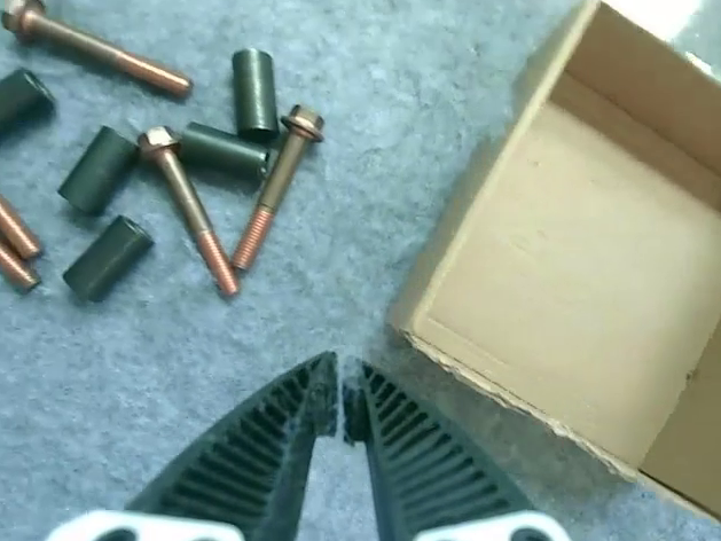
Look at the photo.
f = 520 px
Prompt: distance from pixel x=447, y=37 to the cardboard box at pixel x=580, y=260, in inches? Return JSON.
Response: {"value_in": 4.9}

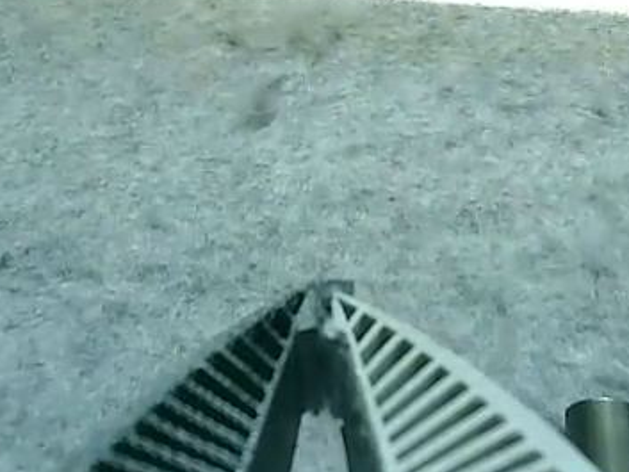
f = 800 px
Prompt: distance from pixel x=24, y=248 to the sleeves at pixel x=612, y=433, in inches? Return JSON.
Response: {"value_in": 7.0}

